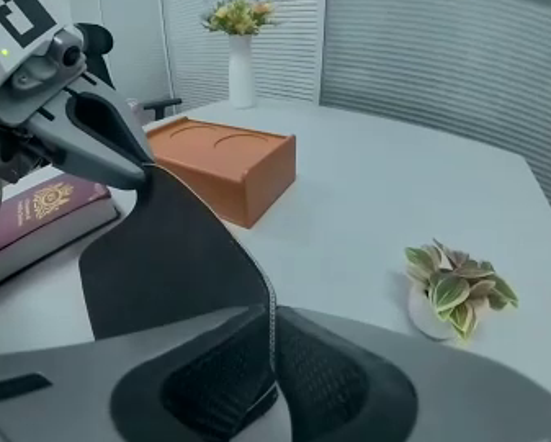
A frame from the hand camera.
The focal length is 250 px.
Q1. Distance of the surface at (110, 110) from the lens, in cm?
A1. Depth: 17.7 centimetres.

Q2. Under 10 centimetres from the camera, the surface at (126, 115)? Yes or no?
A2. no

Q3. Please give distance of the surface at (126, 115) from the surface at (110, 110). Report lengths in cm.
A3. About 1.6 centimetres apart.

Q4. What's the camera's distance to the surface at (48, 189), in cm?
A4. Close to 30.6 centimetres.

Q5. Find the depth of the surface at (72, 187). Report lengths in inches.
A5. It's 12.2 inches away.

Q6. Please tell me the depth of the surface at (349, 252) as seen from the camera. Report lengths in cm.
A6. 28.5 centimetres or so.

